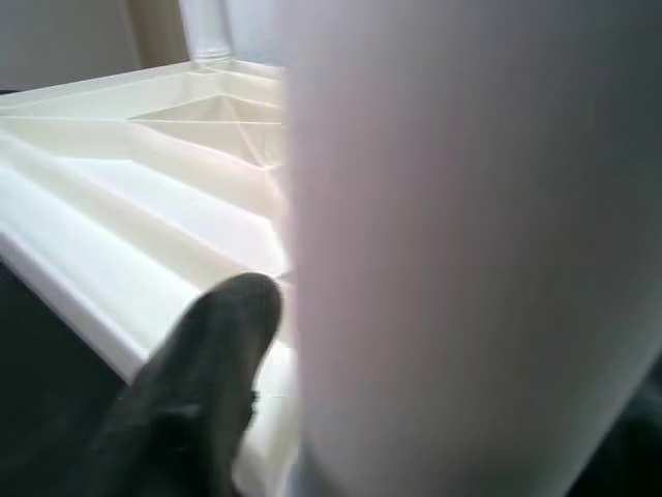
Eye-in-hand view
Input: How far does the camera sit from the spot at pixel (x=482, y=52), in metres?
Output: 0.048m
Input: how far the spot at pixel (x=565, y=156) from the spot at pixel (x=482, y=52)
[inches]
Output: 0.6in
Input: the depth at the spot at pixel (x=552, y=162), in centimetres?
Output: 5.0cm
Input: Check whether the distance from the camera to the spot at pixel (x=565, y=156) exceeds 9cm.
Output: no
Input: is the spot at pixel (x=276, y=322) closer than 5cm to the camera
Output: no
